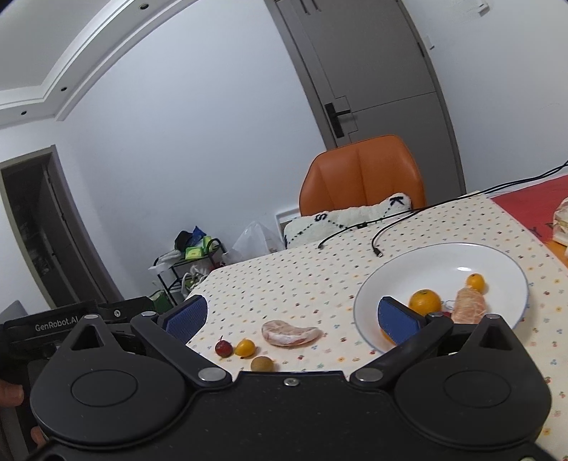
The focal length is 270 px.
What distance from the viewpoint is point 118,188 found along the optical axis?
2.118m

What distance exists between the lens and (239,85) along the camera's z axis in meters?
1.619

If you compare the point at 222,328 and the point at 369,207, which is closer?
the point at 222,328

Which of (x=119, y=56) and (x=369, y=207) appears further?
(x=119, y=56)

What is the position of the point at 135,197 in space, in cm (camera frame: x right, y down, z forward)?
(-132.9, -29.7, 211.5)

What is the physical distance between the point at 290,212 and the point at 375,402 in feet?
6.000

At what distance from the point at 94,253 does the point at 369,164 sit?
2620 mm

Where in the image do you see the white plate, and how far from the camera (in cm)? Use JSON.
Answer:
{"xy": [505, 259], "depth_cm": 23.6}

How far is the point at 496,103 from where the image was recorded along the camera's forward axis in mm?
801

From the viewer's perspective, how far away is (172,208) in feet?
6.815

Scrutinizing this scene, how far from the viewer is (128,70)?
1677 mm

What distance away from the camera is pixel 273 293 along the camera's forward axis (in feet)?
1.549

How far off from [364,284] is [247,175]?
1636mm

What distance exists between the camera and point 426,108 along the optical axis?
4.671 ft

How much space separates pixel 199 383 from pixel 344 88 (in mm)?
1766

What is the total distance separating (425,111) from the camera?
143.3 cm

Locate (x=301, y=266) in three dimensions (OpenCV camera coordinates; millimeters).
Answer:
(35, 71, 534)

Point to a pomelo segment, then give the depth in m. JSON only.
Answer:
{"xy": [289, 333], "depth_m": 0.324}

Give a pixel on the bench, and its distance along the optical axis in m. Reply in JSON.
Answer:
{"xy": [319, 280], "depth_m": 0.454}

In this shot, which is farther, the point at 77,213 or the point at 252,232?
the point at 77,213
